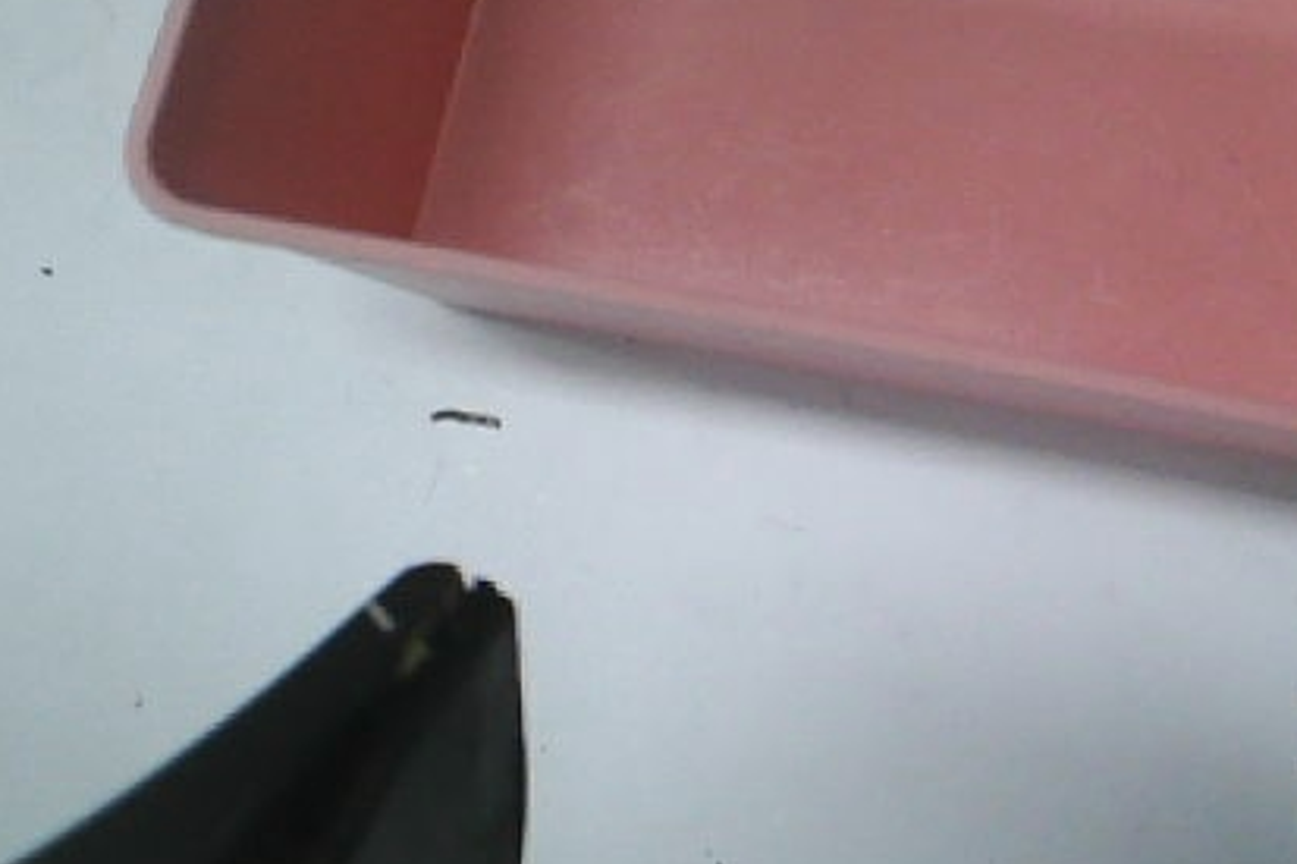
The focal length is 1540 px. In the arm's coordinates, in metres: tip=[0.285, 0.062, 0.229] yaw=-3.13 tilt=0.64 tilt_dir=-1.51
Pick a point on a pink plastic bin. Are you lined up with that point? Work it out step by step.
Pink plastic bin: pixel (598, 10)
Spot straight below the gripper: (955, 686)
Gap right in the picture ≈ -0.078 m
Gap up in the picture ≈ 0.151 m
Picture right, in the arm's axes = (cos(yaw), sin(yaw)) = (cos(-3.13), sin(-3.13)) = (-1.000, -0.012)
Picture up, in the arm's axes = (-sin(yaw), cos(yaw)) = (0.012, -1.000)
Move = gap right * picture right + gap up * picture up = -0.078 * (-1.000, -0.012) + 0.151 * (0.012, -1.000) = (0.080, -0.150) m
New position = tip + move = (0.285, 0.062) + (0.080, -0.150) = (0.365, -0.088) m
Distance to move = sqrt(0.080^2 + (-0.150)^2) = 0.170 m
Lined up (within 0.02 m)? 0.170 >= 0.02, so no
